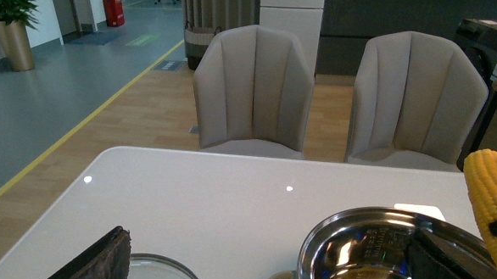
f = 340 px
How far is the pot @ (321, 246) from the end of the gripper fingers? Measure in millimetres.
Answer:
Around 317 mm
